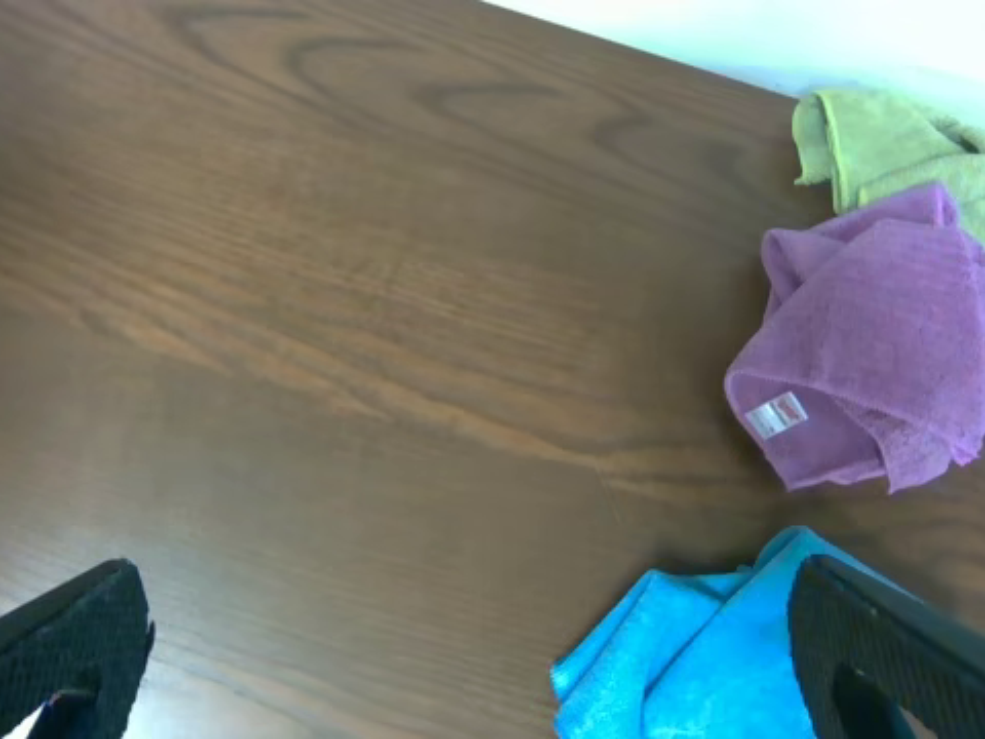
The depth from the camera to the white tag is 42 centimetres.
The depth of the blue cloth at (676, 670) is 35 centimetres.
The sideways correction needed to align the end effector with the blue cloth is 11 centimetres right.
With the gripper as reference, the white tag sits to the right.
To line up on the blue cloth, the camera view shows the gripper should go down.
